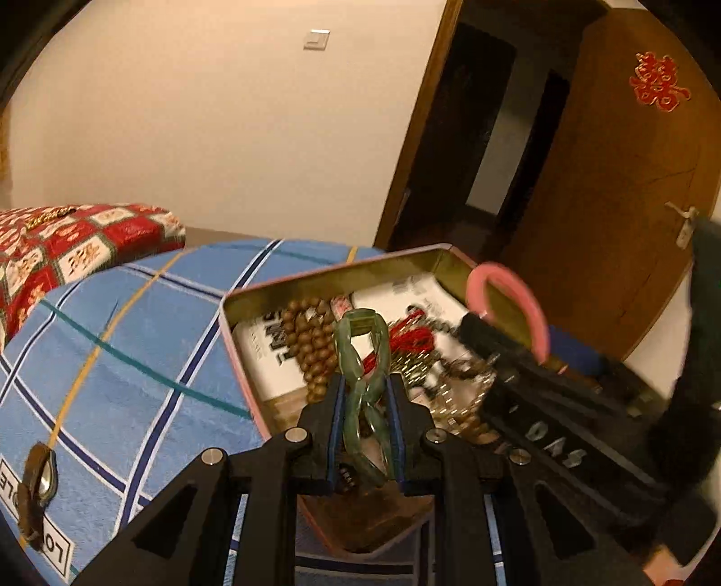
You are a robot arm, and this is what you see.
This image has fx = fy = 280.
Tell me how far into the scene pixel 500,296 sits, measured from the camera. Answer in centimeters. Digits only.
20.5

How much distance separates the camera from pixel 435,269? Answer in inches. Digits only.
10.0

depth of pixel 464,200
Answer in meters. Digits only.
2.686

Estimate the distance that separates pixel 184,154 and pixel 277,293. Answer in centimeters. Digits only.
128.5

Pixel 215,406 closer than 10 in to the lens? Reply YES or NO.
YES

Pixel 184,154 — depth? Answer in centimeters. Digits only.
91.9

